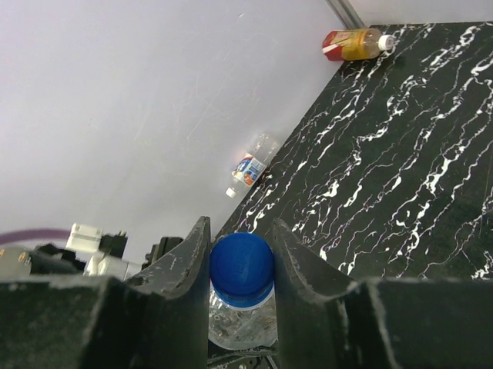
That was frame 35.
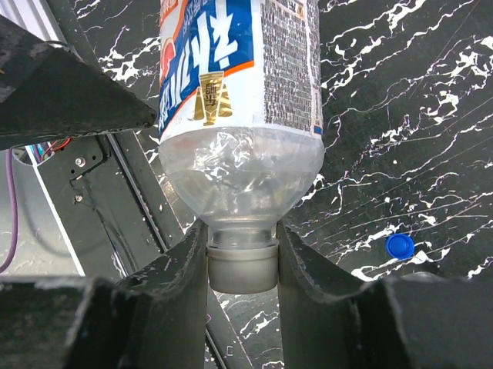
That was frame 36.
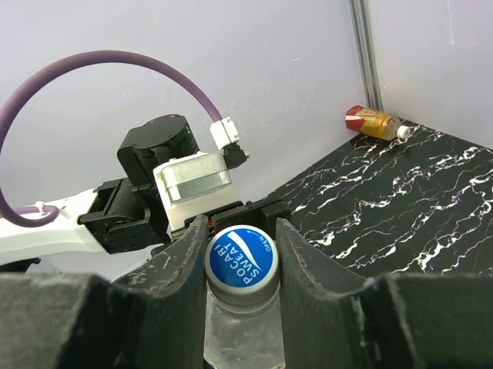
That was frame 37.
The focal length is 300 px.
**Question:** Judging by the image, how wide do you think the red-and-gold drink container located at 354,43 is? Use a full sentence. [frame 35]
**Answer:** Measured across, the red-and-gold drink container located at 354,43 comes to 71 millimetres.

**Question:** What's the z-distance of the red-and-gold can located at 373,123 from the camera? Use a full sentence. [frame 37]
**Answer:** Judging by eye, the red-and-gold can located at 373,123 is 799 millimetres from the camera.

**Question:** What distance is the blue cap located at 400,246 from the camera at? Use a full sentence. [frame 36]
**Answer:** The blue cap located at 400,246 is at a depth of 368 millimetres.

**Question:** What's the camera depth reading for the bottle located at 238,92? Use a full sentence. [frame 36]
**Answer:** The bottle located at 238,92 lies at roughly 98 millimetres from the camera.

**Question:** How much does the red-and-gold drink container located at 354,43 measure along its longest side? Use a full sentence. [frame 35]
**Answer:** The real-world length of the red-and-gold drink container located at 354,43 comes to approximately 183 millimetres.

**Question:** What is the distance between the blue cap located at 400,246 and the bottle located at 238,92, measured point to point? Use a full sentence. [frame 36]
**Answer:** Between the blue cap located at 400,246 and the bottle located at 238,92, the distance is 345 millimetres.

